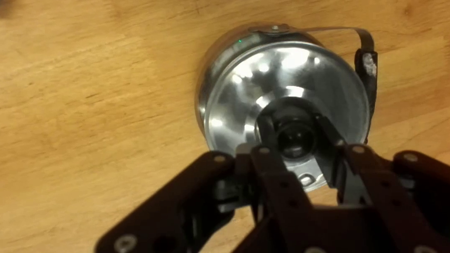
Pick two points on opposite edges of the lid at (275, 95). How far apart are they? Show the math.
Actual span ≈ 9.2 cm
Endpoints: (206, 101), (363, 88)
Span in the image = √((363 − 206)² + (101 − 88)²) = 158 px
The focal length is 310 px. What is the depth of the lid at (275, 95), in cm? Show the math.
Distance = focal length × actual span / span in the image = 310 × 9.2 / 158 = 18.1 cm
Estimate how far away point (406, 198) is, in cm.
9.1
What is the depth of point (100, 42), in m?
0.250
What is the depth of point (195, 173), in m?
0.109
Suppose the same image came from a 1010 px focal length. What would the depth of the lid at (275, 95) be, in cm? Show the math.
Distance = focal length × actual span / span in the image = 1010 × 9.2 / 158 = 58.8 cm
